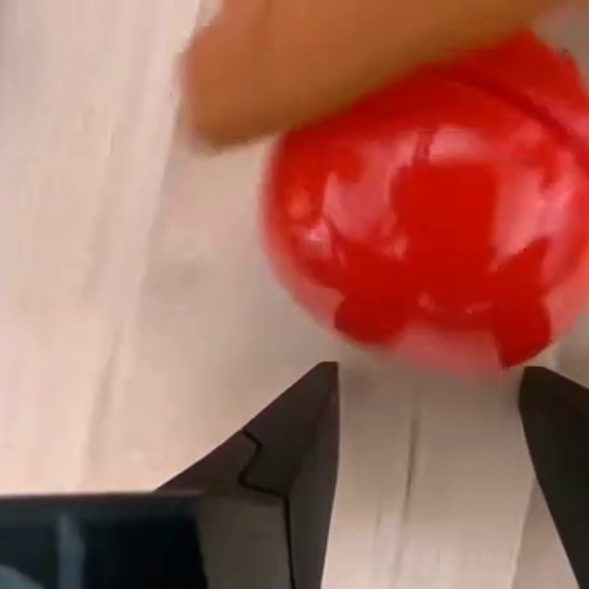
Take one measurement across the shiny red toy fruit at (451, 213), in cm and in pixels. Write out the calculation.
Actual span ≈ 4.6 cm
Endpoints: (388, 84), (525, 361)
Apparent span = √((525 − 388)² + (361 − 84)²) = 309 px
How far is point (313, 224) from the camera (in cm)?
7.6
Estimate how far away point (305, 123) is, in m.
0.076
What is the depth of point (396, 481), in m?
0.111
